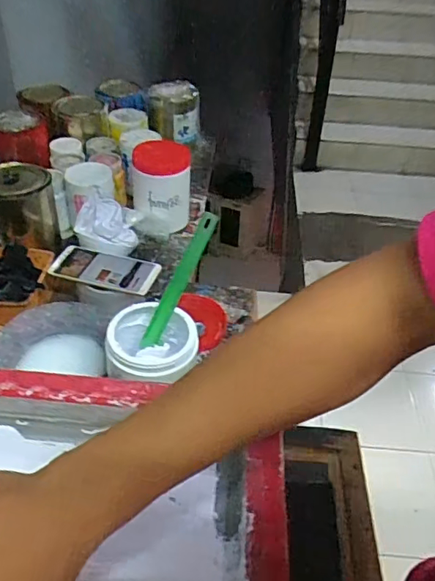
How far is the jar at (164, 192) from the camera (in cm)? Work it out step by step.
Edge pixels: (162, 139), (159, 229)
Actual span ≈ 16.2 cm
Span in pixels = √((162 − 159)² + (229 − 139)²) = 90 px
Focal length ≈ 530 px
Depth = focal length × actual span ÷ span in pixels = 530 × 16.2 ÷ 90 = 95.4 cm
